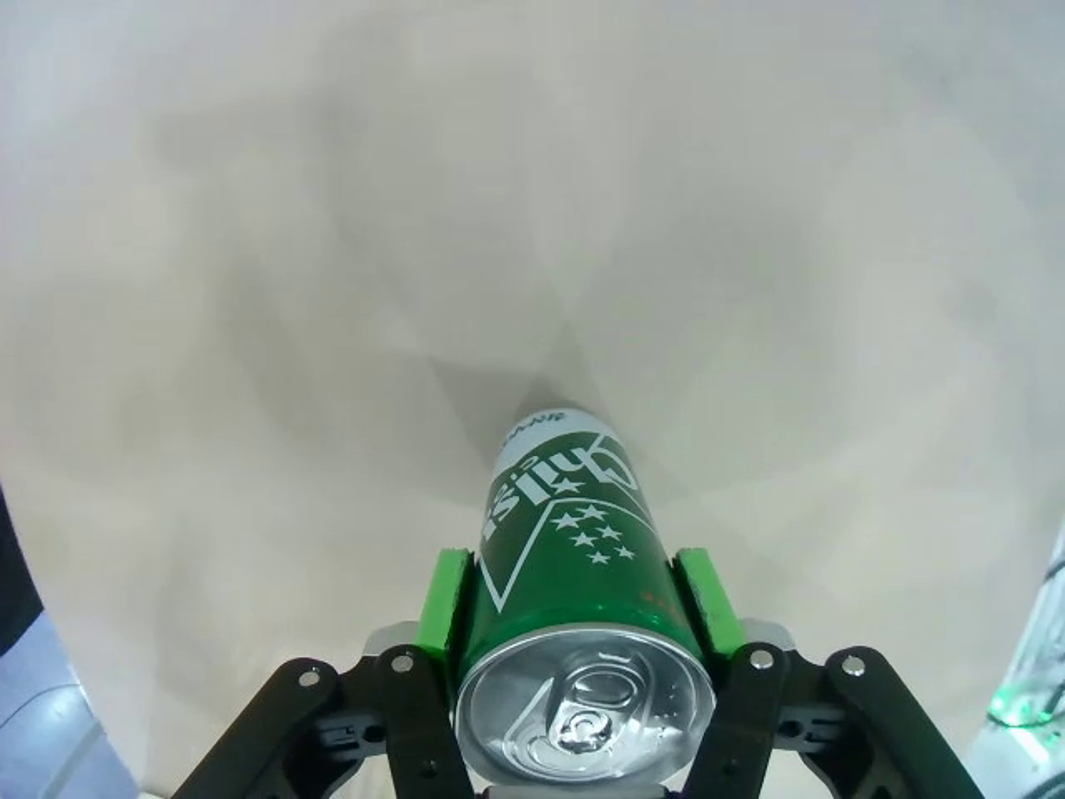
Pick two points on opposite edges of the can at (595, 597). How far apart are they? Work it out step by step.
Real size ~ 4.2 cm
Endpoints: (473, 594), (679, 600)
Size in pixels = sqrt((679 - 473)**2 + (600 - 594)**2) = 206 px
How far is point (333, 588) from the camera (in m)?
0.25
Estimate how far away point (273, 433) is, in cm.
23.2
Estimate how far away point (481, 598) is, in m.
0.12
